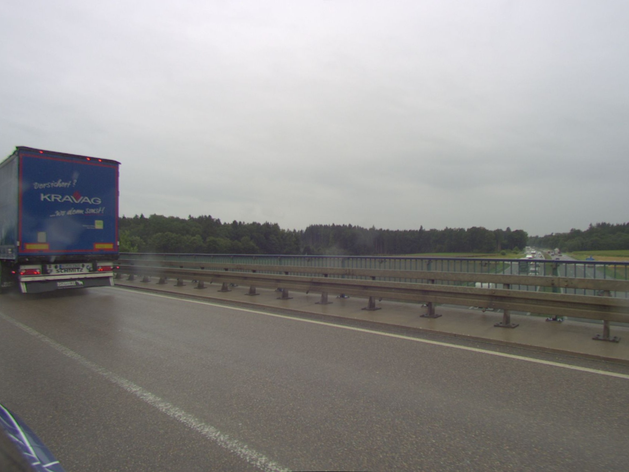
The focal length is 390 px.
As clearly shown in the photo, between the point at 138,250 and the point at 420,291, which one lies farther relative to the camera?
the point at 138,250

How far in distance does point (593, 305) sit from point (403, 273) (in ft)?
10.2

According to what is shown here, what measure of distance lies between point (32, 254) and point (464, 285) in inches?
396

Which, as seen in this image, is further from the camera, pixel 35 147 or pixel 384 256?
pixel 35 147

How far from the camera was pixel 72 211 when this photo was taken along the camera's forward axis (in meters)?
10.5

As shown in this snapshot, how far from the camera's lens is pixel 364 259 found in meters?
9.17

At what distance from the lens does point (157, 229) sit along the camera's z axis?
1190 cm

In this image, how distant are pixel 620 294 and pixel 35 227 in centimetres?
1195

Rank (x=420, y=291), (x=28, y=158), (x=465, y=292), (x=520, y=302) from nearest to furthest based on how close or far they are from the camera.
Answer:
(x=520, y=302)
(x=465, y=292)
(x=420, y=291)
(x=28, y=158)

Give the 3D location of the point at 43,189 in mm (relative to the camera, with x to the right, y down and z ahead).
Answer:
(-7860, -1322, 11752)

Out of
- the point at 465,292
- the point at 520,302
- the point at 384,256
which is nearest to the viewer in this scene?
the point at 520,302

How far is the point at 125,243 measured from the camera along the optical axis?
11.5 metres

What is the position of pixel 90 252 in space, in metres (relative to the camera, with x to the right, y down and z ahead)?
(-5.98, 0.43, 10.77)

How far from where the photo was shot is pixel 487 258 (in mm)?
7235

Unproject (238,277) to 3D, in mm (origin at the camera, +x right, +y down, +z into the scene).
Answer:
(-2033, 1110, 10732)

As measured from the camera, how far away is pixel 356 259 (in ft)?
30.8

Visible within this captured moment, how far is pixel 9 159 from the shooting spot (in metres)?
11.3

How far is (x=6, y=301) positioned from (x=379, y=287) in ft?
33.8

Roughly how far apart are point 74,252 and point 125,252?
127cm

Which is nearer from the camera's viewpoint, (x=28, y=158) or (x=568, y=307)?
(x=568, y=307)

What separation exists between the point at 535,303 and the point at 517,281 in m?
0.53

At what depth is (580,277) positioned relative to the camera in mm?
5475

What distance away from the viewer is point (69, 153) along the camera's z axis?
10504mm
